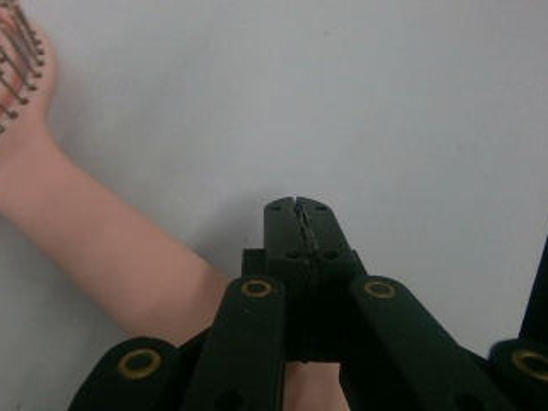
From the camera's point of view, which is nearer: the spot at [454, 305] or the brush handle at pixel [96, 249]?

The brush handle at pixel [96, 249], by the look of it.

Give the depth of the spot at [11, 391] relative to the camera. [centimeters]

Around 9.7 centimeters.

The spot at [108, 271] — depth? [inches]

Roughly 3.1 inches.

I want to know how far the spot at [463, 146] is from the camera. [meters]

Estimated at 0.149 meters.

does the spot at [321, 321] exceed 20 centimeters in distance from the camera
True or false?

false

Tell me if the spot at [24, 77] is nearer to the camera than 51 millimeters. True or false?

false

